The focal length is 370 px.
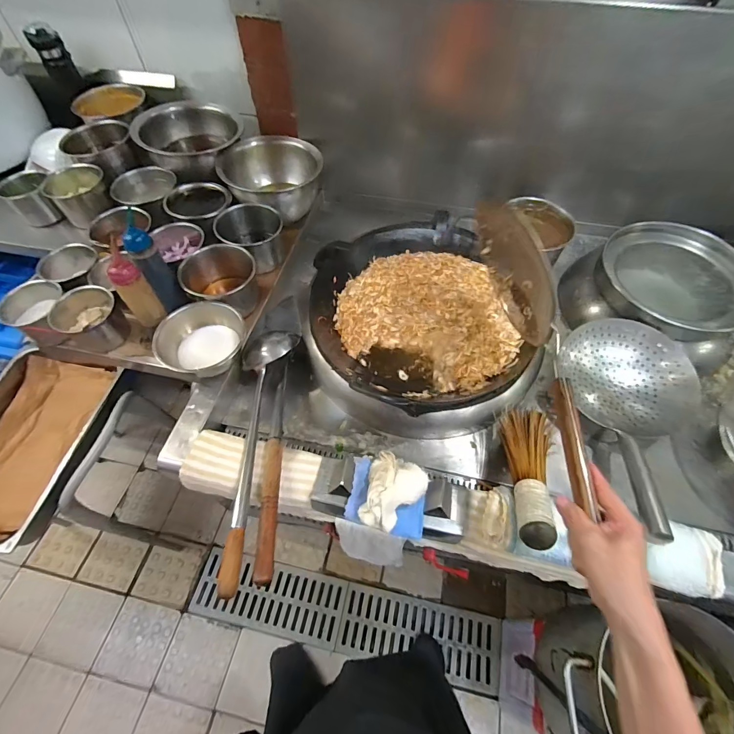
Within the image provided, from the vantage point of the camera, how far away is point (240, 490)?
612mm

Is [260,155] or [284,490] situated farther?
[260,155]

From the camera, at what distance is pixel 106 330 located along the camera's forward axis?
77.1 cm

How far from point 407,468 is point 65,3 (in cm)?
181.5

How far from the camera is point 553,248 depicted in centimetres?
88.3

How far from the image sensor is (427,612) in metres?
1.25

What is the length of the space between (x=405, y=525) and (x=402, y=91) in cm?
116.4

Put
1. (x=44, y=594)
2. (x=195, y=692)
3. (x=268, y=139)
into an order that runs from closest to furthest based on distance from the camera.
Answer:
(x=268, y=139) < (x=195, y=692) < (x=44, y=594)

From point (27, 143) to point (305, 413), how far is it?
3.995ft

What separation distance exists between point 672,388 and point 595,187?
0.75m

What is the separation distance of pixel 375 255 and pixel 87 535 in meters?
1.48

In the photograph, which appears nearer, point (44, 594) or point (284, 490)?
point (284, 490)

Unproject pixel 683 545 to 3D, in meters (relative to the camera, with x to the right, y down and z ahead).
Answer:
(0.473, 0.266, 0.549)

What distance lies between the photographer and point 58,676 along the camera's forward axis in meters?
1.15

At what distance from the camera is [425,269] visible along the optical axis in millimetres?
824

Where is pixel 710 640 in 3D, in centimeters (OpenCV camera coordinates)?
(67.8, 54.1, 72.7)

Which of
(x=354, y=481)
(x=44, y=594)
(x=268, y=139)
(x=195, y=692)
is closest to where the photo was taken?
(x=354, y=481)

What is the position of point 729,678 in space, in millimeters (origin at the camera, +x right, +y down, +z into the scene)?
(681, 585, 691)

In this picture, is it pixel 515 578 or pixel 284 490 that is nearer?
pixel 284 490

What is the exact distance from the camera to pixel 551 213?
947 millimetres

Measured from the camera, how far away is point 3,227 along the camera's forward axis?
1.24m

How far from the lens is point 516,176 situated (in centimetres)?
109.5

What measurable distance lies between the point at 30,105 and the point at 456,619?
6.819ft
